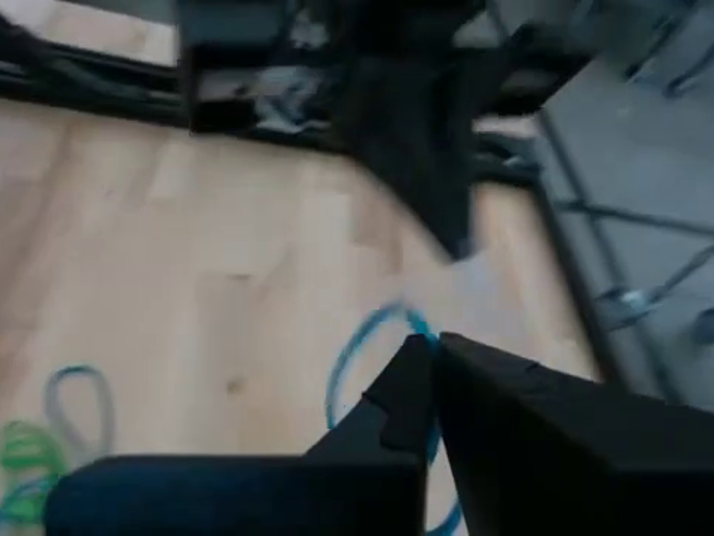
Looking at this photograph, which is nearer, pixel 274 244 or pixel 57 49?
pixel 274 244

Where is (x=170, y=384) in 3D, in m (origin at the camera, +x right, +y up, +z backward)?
(-0.127, -0.080, -0.334)

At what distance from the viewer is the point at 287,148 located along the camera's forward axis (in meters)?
0.51

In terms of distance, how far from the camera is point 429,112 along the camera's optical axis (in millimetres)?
191

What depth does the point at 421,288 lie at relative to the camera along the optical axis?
444 millimetres

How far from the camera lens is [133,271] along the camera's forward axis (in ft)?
1.24

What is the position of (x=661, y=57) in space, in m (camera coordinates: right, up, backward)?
(1.912, 1.323, -2.917)

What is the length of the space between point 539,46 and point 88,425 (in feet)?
1.08

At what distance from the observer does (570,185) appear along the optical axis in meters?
1.94

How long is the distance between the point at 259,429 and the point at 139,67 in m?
0.39

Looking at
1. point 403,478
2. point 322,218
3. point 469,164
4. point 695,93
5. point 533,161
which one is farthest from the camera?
point 695,93

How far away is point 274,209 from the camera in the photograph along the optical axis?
1.497ft

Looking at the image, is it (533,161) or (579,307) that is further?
(533,161)

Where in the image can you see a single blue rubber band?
(368, 358)

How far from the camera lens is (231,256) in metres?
0.41

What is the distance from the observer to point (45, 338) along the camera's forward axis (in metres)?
0.33

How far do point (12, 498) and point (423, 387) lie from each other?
30.1cm

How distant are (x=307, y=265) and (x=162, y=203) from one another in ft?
0.45
